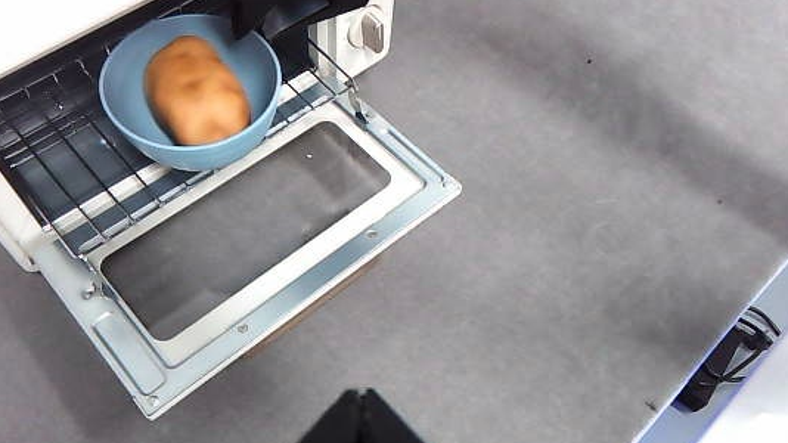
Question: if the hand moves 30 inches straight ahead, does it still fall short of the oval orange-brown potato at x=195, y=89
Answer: No

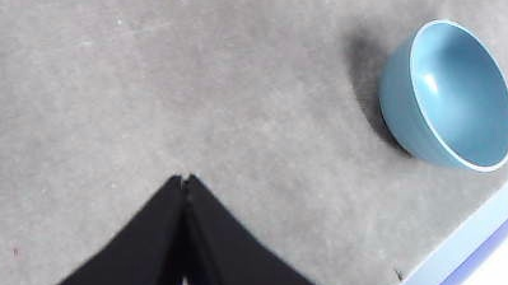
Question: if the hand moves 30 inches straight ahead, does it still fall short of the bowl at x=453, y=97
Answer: No

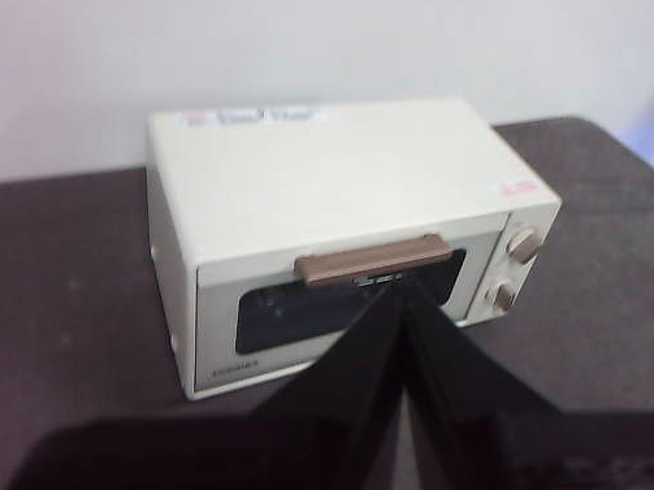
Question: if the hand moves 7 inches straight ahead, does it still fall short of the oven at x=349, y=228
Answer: Yes

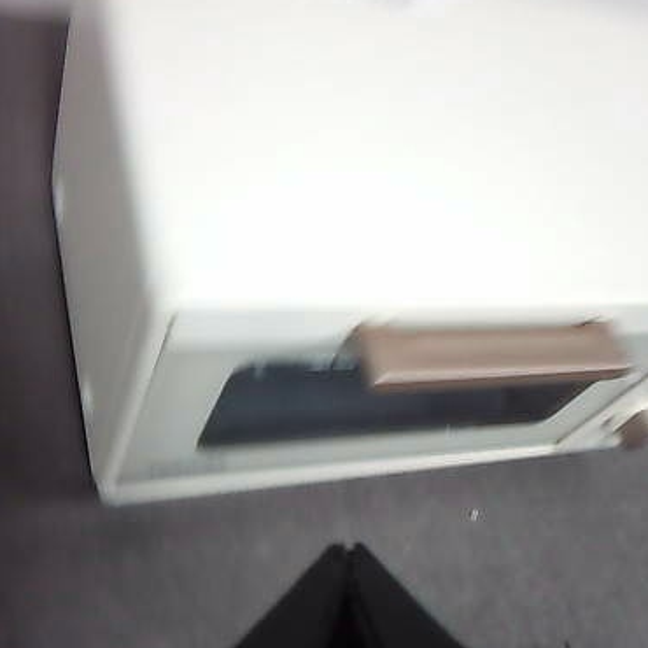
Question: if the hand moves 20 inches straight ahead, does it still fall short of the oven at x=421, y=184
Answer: No

